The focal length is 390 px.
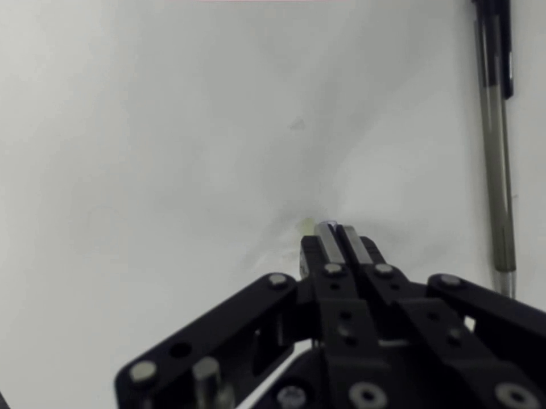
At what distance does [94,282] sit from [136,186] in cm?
6.3

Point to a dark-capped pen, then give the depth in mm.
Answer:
(496, 159), 159 mm

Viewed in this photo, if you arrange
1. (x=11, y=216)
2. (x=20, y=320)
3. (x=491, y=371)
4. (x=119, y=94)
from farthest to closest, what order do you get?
(x=20, y=320)
(x=11, y=216)
(x=119, y=94)
(x=491, y=371)

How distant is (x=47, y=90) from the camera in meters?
0.17

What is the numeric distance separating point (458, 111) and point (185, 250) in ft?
0.44

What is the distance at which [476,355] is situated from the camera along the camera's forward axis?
8.4 cm

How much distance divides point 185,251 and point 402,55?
0.13 meters

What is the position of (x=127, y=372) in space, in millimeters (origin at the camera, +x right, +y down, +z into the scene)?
(-31, 36, 82)

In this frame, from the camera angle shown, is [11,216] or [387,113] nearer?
[387,113]

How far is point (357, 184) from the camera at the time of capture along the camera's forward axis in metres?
0.17

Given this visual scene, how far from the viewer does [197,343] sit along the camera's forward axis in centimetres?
9.1

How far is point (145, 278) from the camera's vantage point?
20.0 centimetres

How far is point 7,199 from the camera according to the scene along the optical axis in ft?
0.63

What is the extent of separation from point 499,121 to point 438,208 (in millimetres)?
41

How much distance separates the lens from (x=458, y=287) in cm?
11.8

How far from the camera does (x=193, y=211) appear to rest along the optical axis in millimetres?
183

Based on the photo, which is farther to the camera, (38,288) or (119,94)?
(38,288)

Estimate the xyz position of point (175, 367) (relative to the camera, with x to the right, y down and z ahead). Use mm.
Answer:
(-21, 36, 84)
